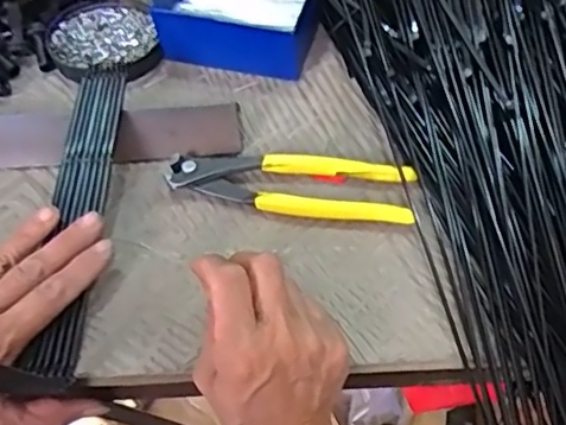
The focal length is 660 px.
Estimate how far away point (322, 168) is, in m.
0.431
